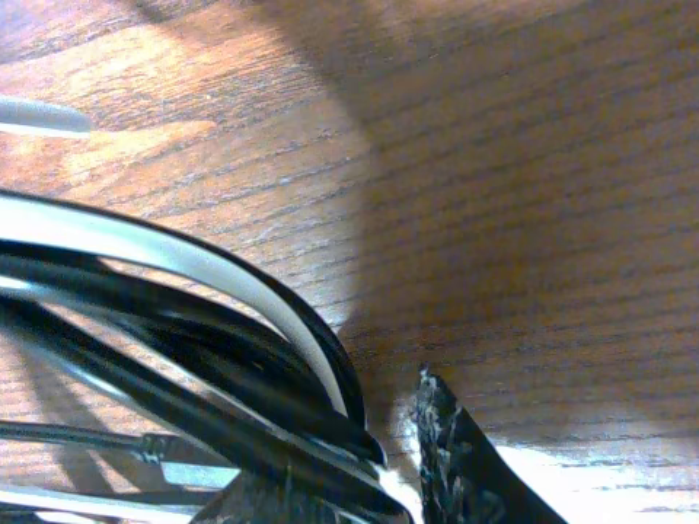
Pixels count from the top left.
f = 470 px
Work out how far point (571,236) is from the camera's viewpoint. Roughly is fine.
~0.08 m

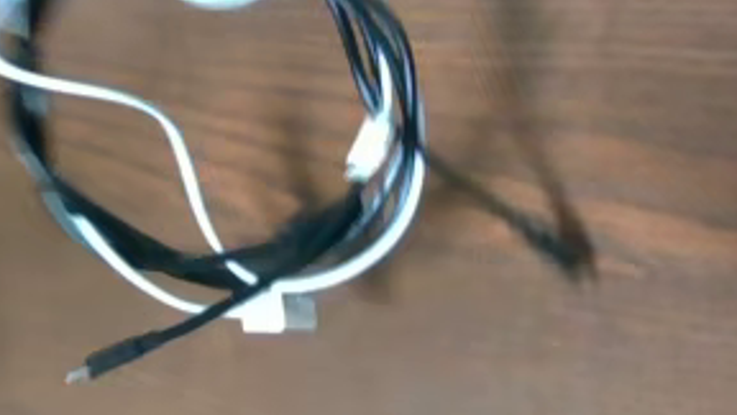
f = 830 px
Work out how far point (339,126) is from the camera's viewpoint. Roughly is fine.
~0.36 m

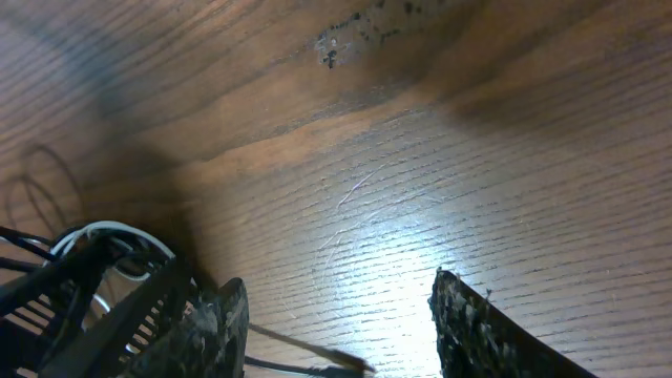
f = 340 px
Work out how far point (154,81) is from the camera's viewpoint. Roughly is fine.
~0.18 m

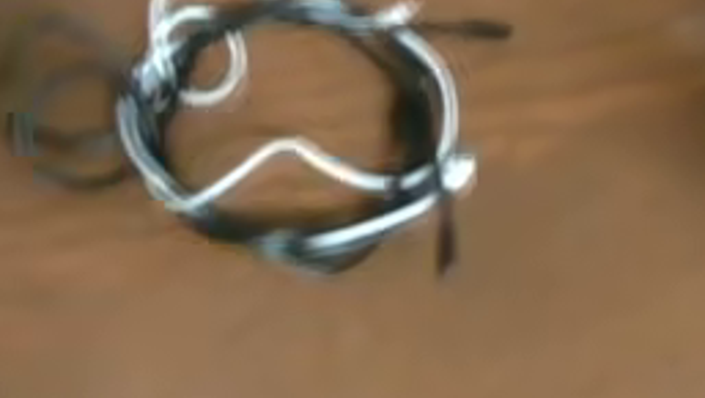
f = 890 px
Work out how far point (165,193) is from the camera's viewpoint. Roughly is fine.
~0.39 m

